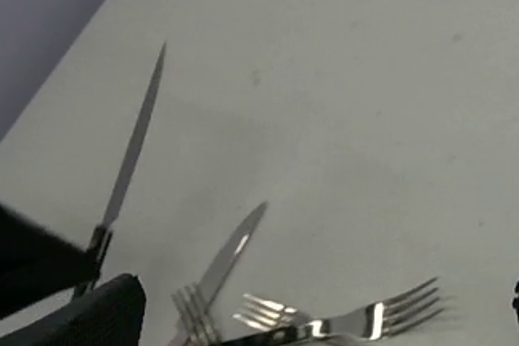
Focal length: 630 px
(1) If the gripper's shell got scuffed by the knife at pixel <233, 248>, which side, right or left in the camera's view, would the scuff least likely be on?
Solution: right
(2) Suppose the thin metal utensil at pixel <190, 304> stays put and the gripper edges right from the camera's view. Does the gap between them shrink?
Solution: no
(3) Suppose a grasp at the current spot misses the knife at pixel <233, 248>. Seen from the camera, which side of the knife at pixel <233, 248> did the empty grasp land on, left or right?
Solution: right
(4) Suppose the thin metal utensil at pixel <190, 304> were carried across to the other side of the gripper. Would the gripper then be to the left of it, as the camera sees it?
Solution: yes
